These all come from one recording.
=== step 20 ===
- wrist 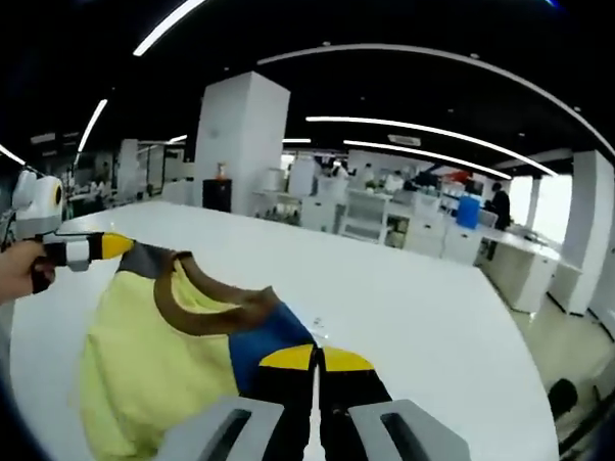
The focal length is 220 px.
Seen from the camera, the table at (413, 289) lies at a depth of 1.7 ft.
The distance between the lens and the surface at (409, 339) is 1.1 ft.
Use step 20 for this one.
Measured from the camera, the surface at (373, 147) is 20.4 ft away.
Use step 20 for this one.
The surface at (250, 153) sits 9.4 ft from the camera.
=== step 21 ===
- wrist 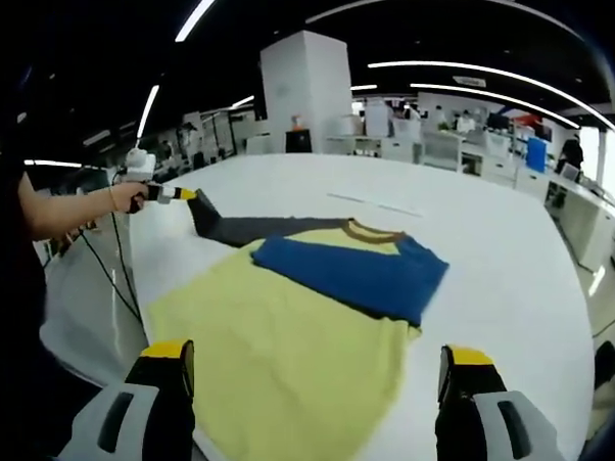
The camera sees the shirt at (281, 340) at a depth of 0.8 ft.
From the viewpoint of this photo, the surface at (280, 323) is 0.8 ft away.
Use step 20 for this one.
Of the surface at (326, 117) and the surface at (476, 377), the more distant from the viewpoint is the surface at (326, 117).
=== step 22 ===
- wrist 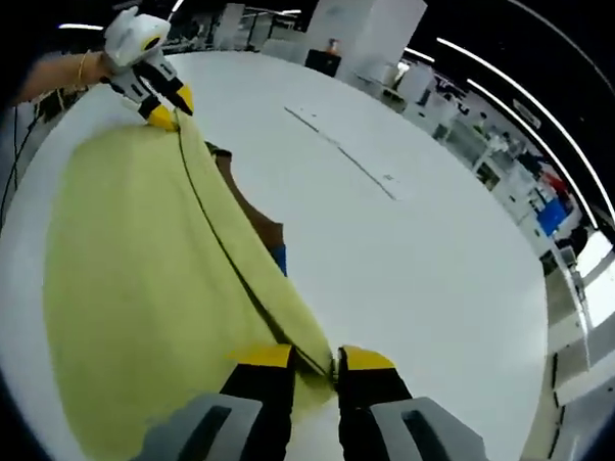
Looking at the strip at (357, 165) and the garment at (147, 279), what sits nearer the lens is the garment.
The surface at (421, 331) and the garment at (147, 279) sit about 0.7 ft from each other.
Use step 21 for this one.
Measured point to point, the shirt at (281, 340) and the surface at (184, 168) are 18.6 ft apart.
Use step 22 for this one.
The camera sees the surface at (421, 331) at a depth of 0.5 ft.
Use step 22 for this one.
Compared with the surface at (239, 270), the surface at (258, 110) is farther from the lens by 0.7 ft.
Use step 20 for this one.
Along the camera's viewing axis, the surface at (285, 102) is 10.8 ft out.
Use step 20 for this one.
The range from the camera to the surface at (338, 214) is 7.7 ft.
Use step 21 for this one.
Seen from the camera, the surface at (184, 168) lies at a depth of 15.3 ft.
